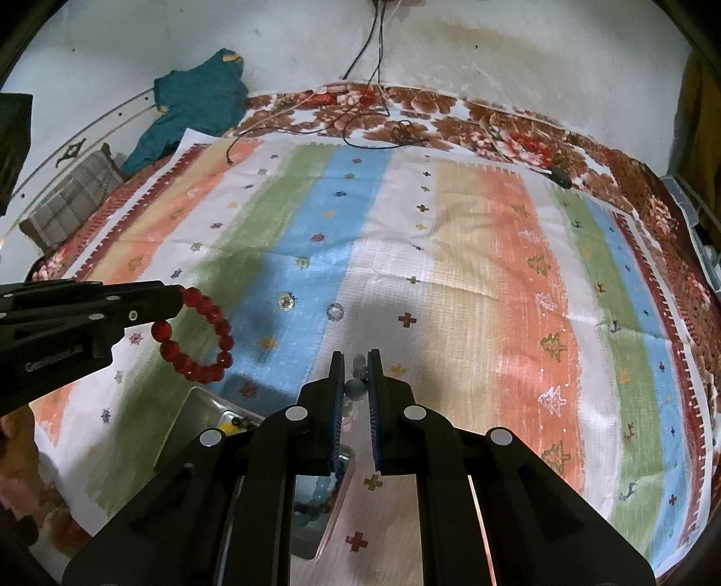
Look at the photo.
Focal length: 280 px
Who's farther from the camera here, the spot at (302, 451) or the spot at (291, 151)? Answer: The spot at (291, 151)
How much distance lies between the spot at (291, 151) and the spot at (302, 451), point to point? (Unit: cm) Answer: Approx. 64.3 cm
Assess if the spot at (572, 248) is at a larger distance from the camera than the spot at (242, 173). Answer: No
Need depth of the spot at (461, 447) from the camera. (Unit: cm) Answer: Approx. 6.7 cm
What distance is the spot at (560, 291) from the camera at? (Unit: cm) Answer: Approx. 32.4 cm
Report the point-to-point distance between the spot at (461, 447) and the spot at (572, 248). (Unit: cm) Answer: Approx. 48.7 cm
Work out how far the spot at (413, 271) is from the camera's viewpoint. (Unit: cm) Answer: Approx. 34.1 cm
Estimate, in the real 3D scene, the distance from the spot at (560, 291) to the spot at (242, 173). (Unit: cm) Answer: Approx. 62.7 cm
